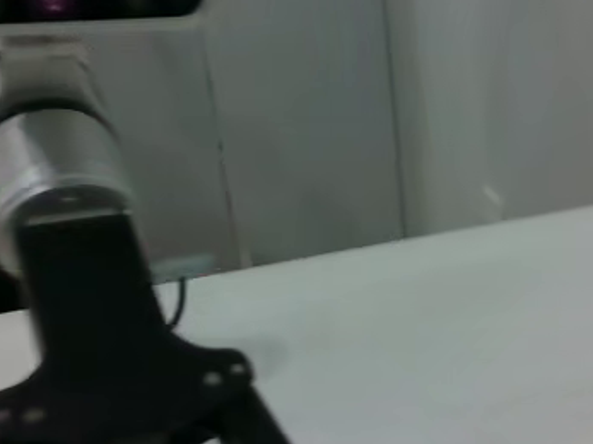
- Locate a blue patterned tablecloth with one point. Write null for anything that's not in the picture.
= null
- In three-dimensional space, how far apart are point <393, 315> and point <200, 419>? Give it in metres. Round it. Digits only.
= 0.4
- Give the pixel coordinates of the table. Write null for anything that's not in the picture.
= <576, 344>
